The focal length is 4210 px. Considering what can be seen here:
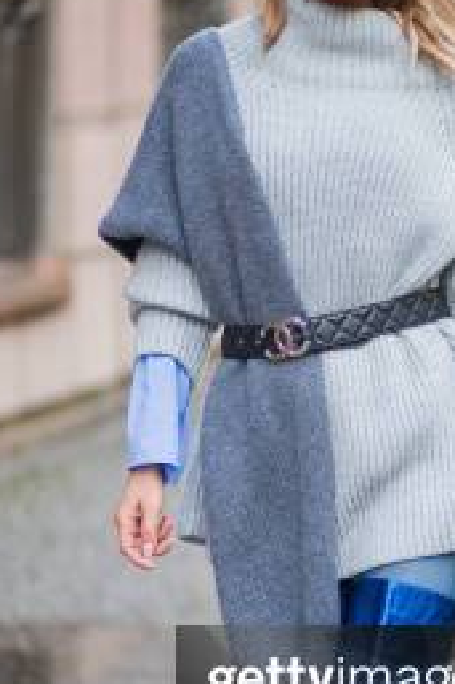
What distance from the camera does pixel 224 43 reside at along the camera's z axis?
5561 mm

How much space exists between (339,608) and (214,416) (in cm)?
31

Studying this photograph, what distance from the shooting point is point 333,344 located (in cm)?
551

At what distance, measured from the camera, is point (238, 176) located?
5.46 metres

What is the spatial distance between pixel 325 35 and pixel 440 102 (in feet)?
0.59

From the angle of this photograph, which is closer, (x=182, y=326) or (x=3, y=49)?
(x=182, y=326)

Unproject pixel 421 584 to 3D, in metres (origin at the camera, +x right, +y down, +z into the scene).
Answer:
(0.26, 0.32, 5.54)

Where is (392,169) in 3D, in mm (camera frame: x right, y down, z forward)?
(215, -225, 5475)

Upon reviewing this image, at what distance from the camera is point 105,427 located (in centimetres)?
1550

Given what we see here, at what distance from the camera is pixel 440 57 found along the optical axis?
5.50 m

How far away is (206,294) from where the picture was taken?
5591 mm

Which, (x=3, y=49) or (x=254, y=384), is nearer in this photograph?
(x=254, y=384)

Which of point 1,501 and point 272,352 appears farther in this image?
point 1,501

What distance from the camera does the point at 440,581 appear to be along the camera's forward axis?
18.2ft

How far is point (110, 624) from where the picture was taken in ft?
34.8

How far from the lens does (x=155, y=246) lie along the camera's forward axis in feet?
18.5

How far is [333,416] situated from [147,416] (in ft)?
0.81

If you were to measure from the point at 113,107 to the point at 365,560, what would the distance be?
411 inches

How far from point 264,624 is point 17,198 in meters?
9.73

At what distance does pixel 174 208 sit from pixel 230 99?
7.0 inches

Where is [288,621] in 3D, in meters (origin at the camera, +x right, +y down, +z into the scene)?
(0.08, 0.37, 5.55)
